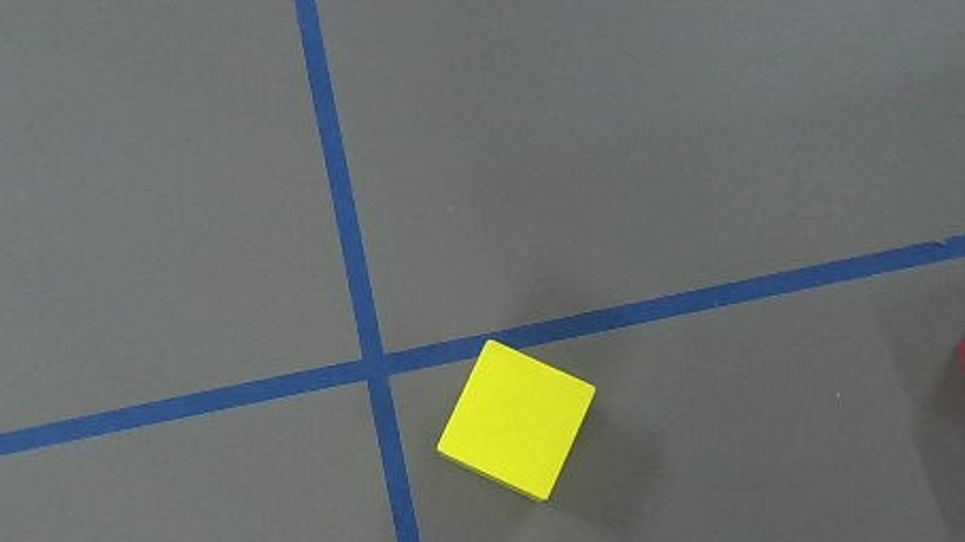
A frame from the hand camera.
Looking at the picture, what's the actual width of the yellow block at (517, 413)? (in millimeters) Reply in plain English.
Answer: The real-world width of the yellow block at (517, 413) is close to 48 millimeters.
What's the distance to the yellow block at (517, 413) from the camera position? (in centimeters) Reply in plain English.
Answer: The camera is separated from the yellow block at (517, 413) by 39.5 centimeters.
